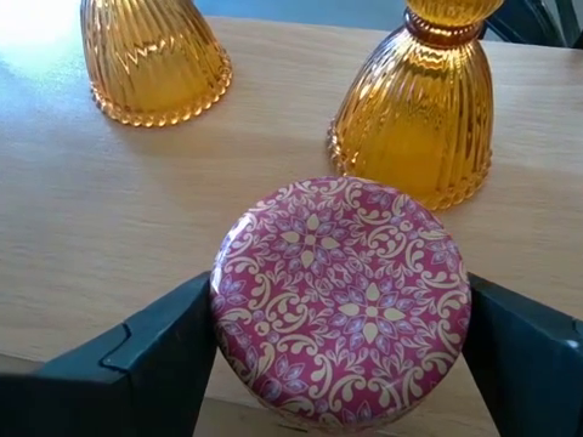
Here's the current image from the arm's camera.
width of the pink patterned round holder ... 57 mm
